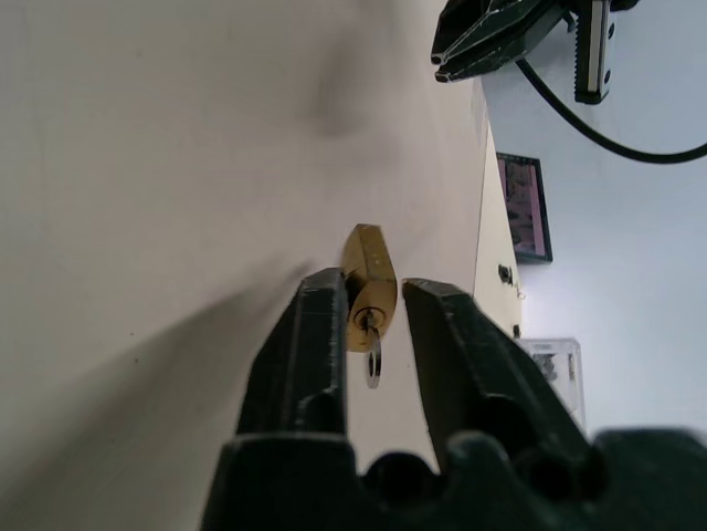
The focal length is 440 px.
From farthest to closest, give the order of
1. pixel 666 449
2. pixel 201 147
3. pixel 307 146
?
pixel 307 146 → pixel 201 147 → pixel 666 449

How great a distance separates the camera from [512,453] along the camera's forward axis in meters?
0.065

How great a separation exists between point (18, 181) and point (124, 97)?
1.22 inches

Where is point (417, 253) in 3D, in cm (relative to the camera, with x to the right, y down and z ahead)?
(4.0, -0.6, 25.1)

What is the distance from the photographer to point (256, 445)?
0.182 ft

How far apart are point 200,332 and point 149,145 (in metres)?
0.045

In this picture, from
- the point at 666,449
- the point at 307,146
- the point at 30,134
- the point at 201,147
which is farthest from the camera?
the point at 307,146

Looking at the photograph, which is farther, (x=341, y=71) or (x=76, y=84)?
(x=341, y=71)

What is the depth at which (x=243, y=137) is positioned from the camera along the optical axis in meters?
0.127

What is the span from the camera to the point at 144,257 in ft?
0.308

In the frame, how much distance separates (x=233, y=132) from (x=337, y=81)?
0.078 meters

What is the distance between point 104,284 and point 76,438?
0.094ft

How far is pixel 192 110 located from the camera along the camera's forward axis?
0.111 m

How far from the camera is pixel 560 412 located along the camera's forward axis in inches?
2.55

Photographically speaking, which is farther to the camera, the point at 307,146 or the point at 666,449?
the point at 307,146

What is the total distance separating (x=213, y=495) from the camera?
5.1 cm

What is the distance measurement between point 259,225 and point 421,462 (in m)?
0.087

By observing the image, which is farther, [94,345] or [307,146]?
[307,146]

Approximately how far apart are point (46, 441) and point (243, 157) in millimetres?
83

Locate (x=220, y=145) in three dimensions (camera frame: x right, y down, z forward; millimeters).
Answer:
(-35, -32, 118)

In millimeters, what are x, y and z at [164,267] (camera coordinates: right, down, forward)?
(-41, 1, 98)

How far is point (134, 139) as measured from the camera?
0.096 meters

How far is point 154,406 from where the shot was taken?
9.2cm
